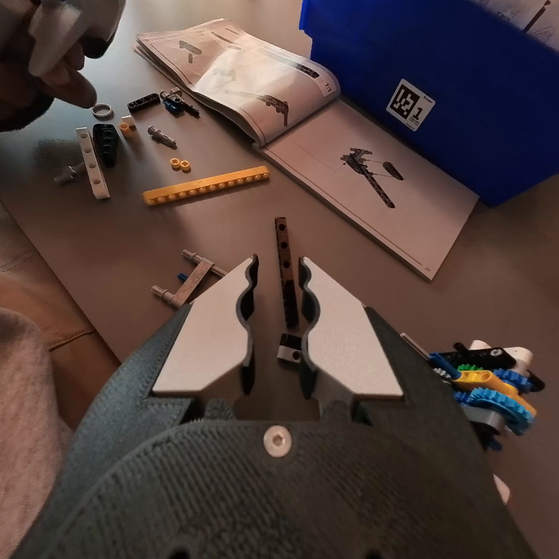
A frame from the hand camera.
1. How far is the white beam at pixel 92,163 from where the picture was taken?
A. 9.5 centimeters
B. 32.8 centimeters
C. 17.7 centimeters
C
2. I want to know how far the long yellow beam at pixel 205,186 is from the camera.
A. 18.7 centimeters
B. 9.4 centimeters
C. 37.2 centimeters
A
3. For the long black beam at pixel 286,272 and the gear assembly at pixel 490,390, how much farther from the camera is the first?
A. 5.6 centimeters
B. 8.6 centimeters
A
4. In the actual world, the blue bin at pixel 438,75 is how far from the gear assembly at pixel 490,390?
A. 9.6 centimeters
B. 24.6 centimeters
C. 39.5 centimeters
D. 15.4 centimeters
B
